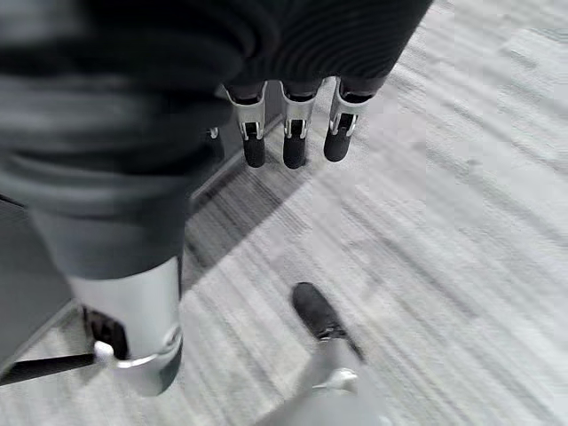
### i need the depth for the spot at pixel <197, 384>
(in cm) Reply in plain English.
Measured from the camera, the spot at pixel <197, 384> is 54.5 cm away.

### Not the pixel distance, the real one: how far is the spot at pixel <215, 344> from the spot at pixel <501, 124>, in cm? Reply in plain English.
From the spot at pixel <215, 344> to the spot at pixel <501, 124> it is 76.5 cm.

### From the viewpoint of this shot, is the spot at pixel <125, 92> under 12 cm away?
Yep.

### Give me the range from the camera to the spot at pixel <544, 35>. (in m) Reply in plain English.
From the viewpoint of this photo, the spot at pixel <544, 35> is 0.648 m away.

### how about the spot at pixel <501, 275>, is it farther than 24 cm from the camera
Yep.

